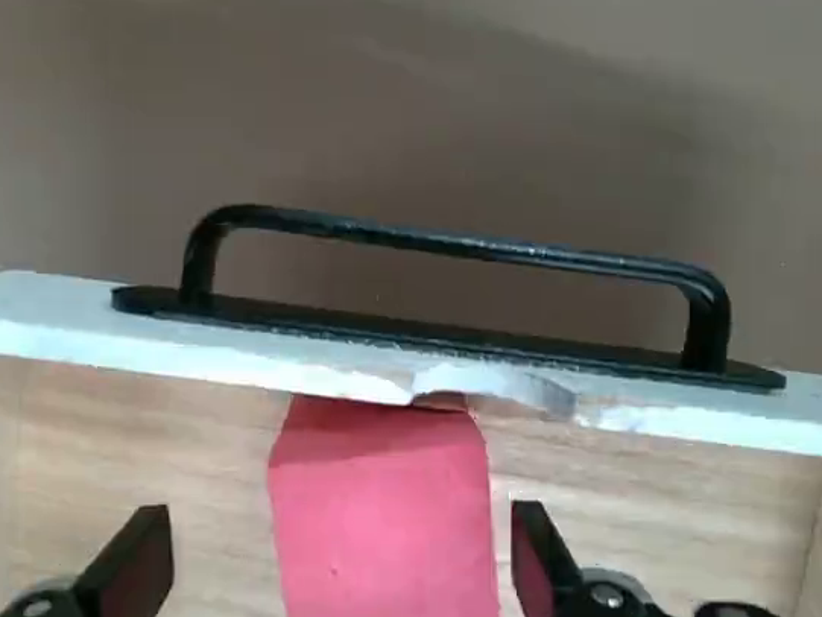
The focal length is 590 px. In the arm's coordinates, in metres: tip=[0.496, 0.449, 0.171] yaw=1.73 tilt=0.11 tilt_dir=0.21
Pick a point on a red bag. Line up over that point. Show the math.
Red bag: pixel (380, 525)
Where the gripper would land: (346, 505)
Offset right in the image ≈ 0.009 m
Offset up in the image ≈ -0.006 m
Image right, in the arm's axes = (cos(yaw), sin(yaw)) = (cos(1.73), sin(1.73)) = (-0.159, 0.987)
Image up, in the arm's axes = (-sin(yaw), cos(yaw)) = (-0.987, -0.159)
Move = offset right * image right + offset up * image up = 0.009 * (-0.159, 0.987) + (-0.006) * (-0.987, -0.159) = (0.004, 0.010) m
Goal = tip + move = (0.496, 0.449) + (0.004, 0.010) = (0.500, 0.459) m
Distance to move = sqrt(0.004^2 + 0.010^2) = 0.011 m
Lined up to begin with (within 0.02 m)? 0.011 < 0.02, so yes
